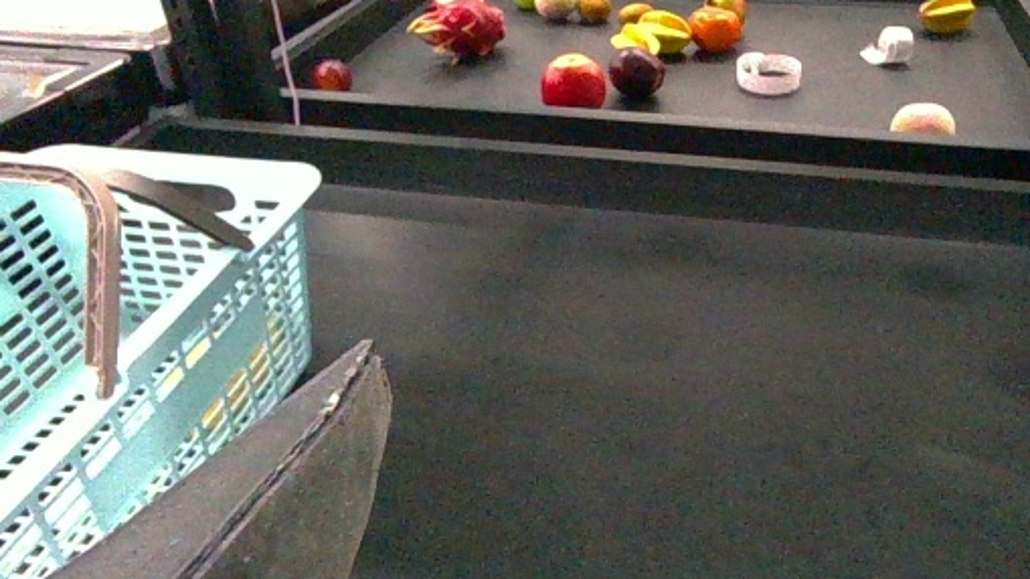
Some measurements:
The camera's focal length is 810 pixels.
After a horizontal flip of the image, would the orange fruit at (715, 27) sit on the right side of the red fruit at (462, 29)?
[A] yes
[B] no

[B]

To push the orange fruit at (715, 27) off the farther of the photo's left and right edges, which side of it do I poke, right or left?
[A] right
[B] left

[A]

